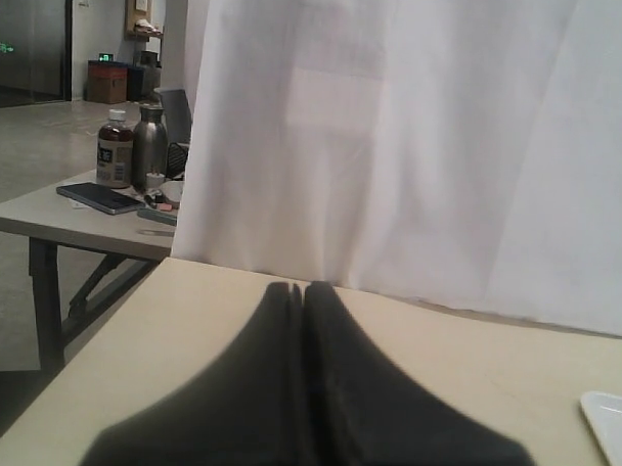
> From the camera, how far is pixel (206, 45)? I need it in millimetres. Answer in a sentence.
From where the picture was taken, pixel (206, 45) is about 609 mm away.
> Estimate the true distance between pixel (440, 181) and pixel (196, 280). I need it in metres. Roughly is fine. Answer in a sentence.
The 3D distance between pixel (440, 181) and pixel (196, 280) comes to 0.34 m.
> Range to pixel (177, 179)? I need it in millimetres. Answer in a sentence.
Pixel (177, 179) has a depth from the camera of 1169 mm.
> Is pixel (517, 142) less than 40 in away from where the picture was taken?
Yes
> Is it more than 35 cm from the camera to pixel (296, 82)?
Yes
